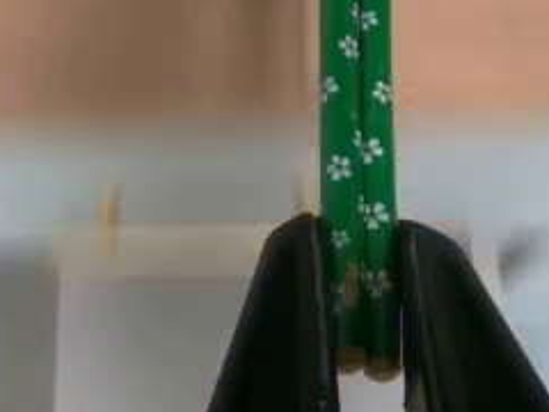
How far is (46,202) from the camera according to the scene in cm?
36.5

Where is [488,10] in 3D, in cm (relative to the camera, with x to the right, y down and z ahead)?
(7.3, -6.6, 25.8)

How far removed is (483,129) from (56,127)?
0.14 meters

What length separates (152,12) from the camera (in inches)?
10.14

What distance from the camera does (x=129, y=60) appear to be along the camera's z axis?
0.828 ft

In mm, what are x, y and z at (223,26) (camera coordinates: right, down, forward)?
(-17, -59, 256)

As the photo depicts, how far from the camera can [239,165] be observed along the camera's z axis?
1.057ft

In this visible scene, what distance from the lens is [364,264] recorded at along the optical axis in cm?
12.8

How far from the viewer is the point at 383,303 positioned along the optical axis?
126 millimetres

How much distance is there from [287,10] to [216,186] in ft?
0.37

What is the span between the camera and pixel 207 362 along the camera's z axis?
2.011ft

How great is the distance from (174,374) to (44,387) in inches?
4.02

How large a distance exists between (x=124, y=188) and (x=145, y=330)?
300 millimetres

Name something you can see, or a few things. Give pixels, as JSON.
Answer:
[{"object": "green-ended chopsticks", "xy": [351, 72]}]

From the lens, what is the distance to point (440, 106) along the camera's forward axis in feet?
0.82
